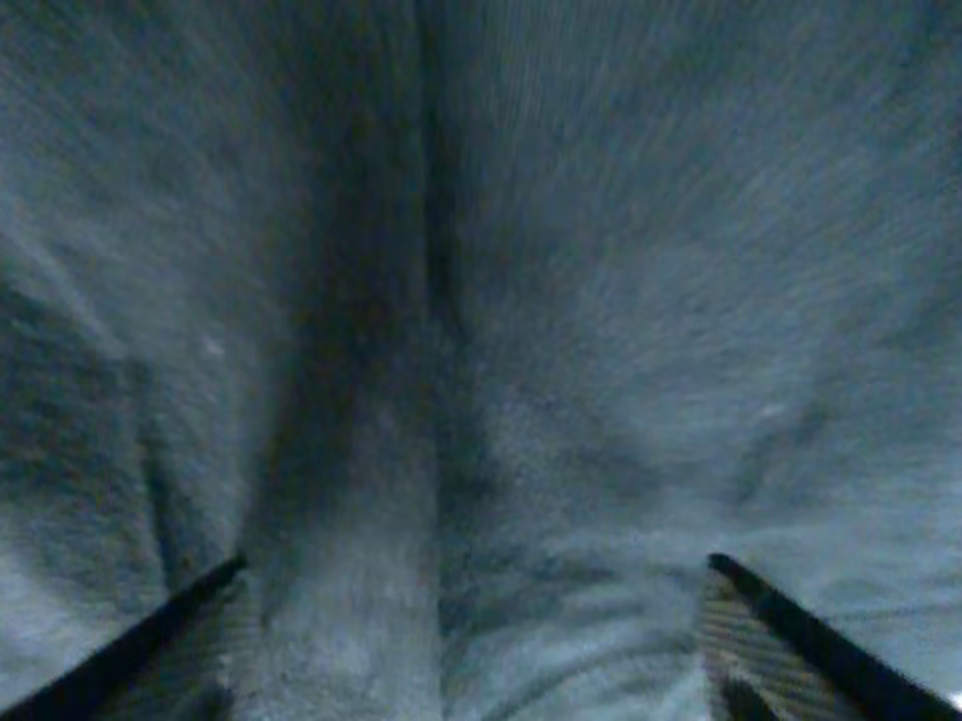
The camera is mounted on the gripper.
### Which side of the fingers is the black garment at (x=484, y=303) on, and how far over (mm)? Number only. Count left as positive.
-1

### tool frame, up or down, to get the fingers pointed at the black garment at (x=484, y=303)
up

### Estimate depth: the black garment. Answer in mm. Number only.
88

